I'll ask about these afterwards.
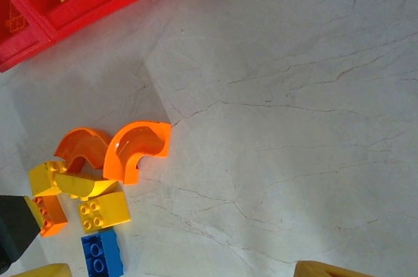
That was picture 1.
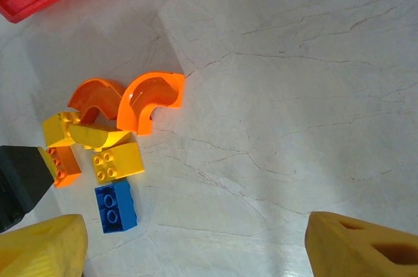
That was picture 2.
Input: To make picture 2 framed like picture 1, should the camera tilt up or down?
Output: up
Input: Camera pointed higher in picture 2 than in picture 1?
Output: no
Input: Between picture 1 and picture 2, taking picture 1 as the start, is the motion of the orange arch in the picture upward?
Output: yes
